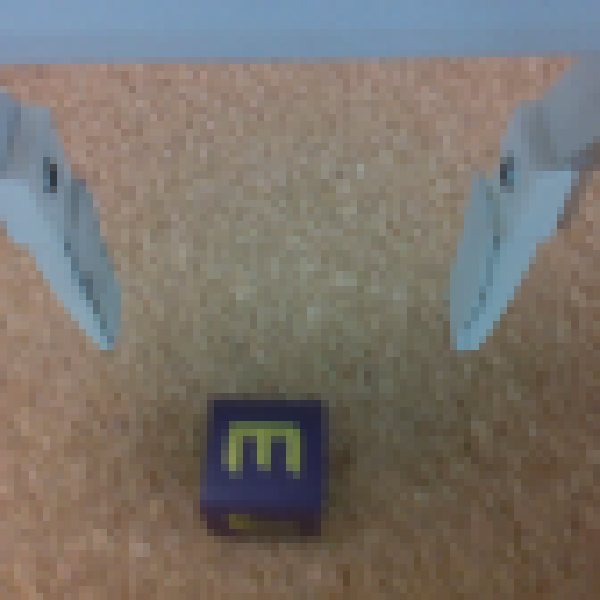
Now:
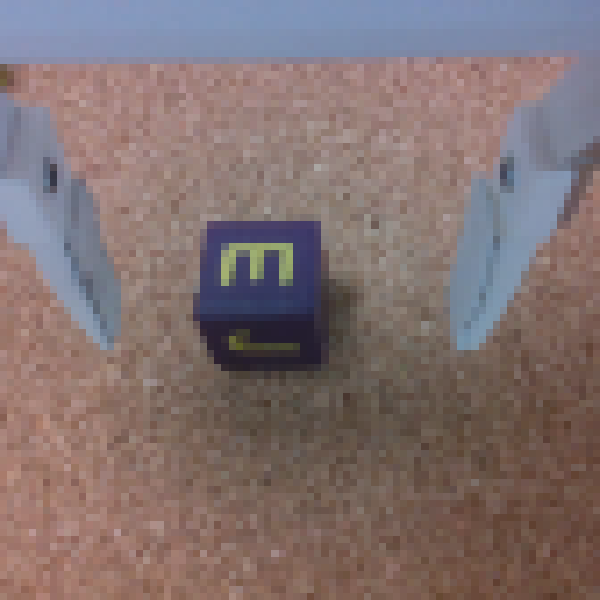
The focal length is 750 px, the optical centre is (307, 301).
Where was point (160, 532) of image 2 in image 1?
out of view
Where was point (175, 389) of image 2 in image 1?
[165, 558]
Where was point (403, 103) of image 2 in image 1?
[395, 242]
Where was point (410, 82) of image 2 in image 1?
[402, 219]
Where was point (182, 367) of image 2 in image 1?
[172, 532]
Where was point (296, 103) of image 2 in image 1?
[288, 233]
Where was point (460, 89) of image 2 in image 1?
[451, 231]
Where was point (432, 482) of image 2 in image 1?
out of view
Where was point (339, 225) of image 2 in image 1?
[332, 375]
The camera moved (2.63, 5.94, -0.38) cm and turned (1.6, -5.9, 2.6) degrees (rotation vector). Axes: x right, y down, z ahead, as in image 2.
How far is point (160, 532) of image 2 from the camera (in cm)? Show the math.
Match in image 1: out of view, so can't triangulate
Depth by eye ≈ 21.7 cm
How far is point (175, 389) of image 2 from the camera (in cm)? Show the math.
Match in image 1: (165, 558)
Lens distortion: small
With the camera's turn undone = (165, 558) rotated by (-1.6, 5.9, -2.6) degrees = (255, 582)
Disparity in y = 582 − 389 = 193 px
Pixels from centre = 582 − 301 = 281 px
Depth = (focal length × move down − pixels from centre × move ahead) ÷ disparity = (750 × 5.94 − 281 × (-0.38)) ÷ 193 = (4455 − (-106.78)) ÷ 193 = 4561.78 ÷ 193 = 23.6 cm
